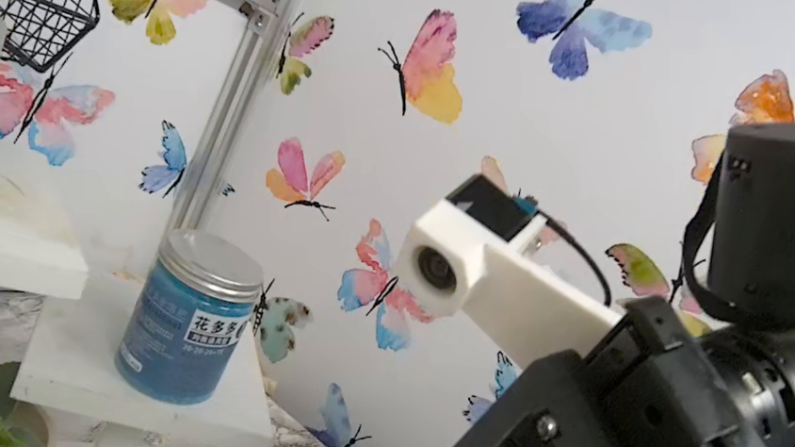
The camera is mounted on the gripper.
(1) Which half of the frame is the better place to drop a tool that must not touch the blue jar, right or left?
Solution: right
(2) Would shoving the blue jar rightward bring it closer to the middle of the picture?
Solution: yes
